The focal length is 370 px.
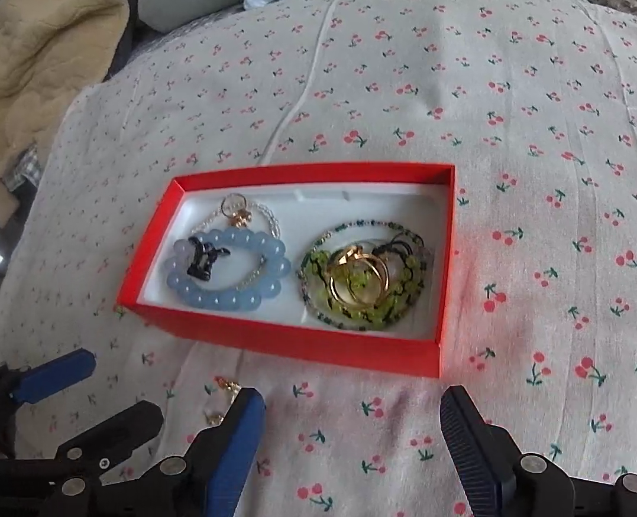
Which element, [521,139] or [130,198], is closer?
[521,139]

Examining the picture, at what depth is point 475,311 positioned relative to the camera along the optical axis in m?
0.178

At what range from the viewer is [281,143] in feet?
0.943

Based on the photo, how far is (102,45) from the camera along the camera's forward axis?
61.7 cm

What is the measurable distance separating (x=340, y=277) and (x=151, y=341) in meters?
0.150

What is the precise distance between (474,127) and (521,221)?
0.283 ft

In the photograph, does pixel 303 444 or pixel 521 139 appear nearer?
pixel 303 444

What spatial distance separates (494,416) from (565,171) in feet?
0.538

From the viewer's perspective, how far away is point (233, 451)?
0.275ft

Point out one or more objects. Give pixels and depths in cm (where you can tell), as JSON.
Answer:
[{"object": "green bead bracelet", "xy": [398, 299]}, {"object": "blue bead bracelet", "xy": [256, 299]}, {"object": "red box", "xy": [291, 343]}, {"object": "beige blanket", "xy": [38, 50]}, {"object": "black clip", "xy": [206, 258], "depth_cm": 19.6}, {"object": "earrings", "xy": [227, 388], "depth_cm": 20.2}]

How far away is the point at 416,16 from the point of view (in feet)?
0.986

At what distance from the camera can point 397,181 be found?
184mm

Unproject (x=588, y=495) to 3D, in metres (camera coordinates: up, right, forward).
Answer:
(-0.054, 0.062, 0.053)

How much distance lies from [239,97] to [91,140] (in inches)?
12.72

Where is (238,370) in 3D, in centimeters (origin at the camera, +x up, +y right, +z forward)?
(-6.6, -4.9, 20.6)

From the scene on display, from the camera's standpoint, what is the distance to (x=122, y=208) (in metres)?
0.338

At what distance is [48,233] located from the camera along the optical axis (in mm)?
401

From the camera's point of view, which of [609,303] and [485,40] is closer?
[609,303]
